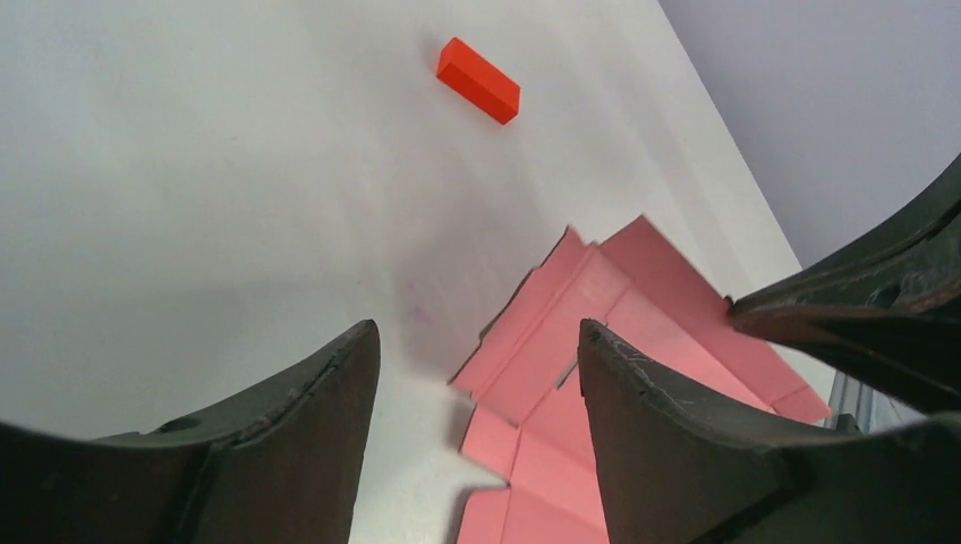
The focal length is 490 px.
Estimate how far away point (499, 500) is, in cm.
19.0
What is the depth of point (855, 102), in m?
0.572
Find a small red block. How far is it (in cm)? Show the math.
Location: (472, 76)
Edges: (441, 53), (518, 110)
Apparent size = √((518 - 441)² + (110 - 53)²) = 96 px
Actual size ≈ 5.3 cm
Depth = focal length × actual size / apparent size = 490 × 5.3 / 96 = 27.1 cm
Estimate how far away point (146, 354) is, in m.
0.134
